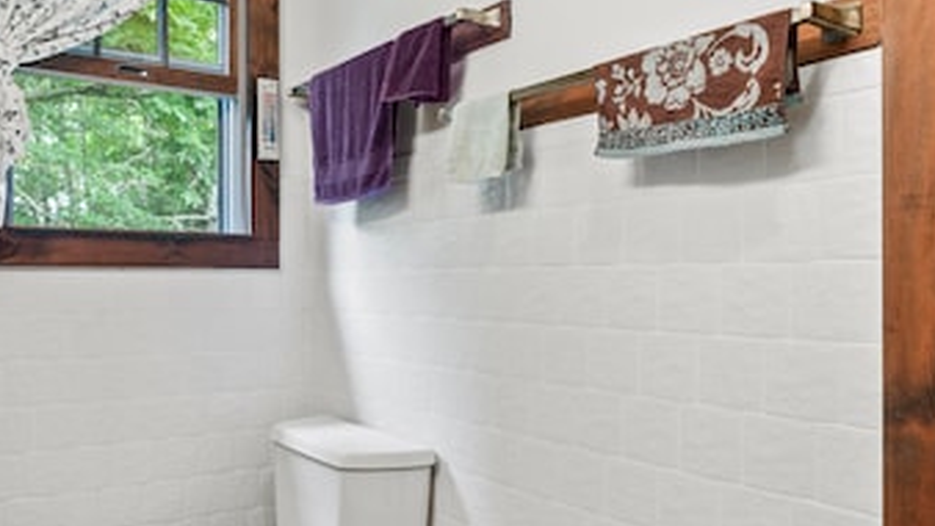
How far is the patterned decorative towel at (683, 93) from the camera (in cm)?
133.9
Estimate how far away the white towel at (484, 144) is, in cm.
180.3
